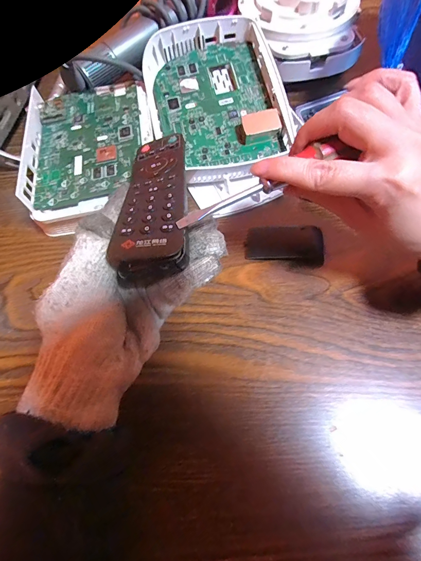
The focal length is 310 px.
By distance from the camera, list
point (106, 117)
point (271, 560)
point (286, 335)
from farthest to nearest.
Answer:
point (106, 117)
point (286, 335)
point (271, 560)

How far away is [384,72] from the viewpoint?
0.183 meters

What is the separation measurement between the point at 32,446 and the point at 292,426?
0.169 meters

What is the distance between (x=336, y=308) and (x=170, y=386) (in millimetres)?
152

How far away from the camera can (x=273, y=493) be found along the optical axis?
0.686 ft

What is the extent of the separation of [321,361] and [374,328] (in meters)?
0.054

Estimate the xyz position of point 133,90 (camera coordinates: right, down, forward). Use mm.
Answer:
(-85, -208, 336)

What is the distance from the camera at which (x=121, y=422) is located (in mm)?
225

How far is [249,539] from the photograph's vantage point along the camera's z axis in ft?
0.654

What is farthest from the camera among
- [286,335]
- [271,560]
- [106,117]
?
[106,117]

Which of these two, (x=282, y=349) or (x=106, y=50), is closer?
(x=282, y=349)

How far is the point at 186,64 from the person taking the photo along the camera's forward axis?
34.2 cm

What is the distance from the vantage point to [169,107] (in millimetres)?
330

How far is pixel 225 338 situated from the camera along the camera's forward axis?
25.5 cm

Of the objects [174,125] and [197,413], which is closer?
[197,413]

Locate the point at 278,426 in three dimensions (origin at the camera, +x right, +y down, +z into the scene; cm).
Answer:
(5.1, 10.9, 22.7)

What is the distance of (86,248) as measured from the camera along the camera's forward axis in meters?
0.179

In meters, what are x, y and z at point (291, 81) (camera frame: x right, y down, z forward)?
(0.093, -0.231, 0.354)

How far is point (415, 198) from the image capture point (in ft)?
0.555

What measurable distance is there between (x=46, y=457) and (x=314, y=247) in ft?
0.813

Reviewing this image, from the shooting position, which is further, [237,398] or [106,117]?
[106,117]

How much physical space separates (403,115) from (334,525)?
25.6 centimetres

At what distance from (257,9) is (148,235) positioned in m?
0.342
